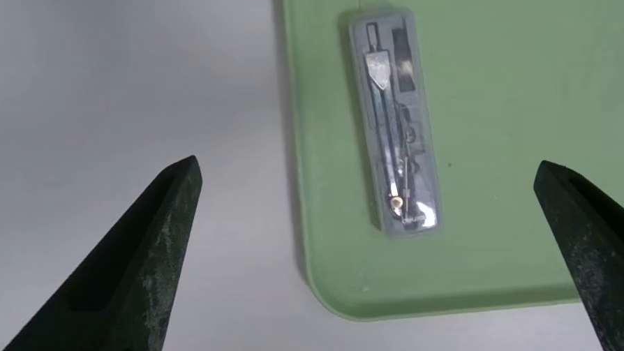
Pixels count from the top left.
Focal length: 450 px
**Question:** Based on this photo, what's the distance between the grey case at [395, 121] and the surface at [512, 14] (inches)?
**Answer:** 3.6 inches.

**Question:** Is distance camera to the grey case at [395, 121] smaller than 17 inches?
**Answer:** Yes.

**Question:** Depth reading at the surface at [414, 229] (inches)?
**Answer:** 9.9 inches.

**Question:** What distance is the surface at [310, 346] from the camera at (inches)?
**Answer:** 10.8 inches.

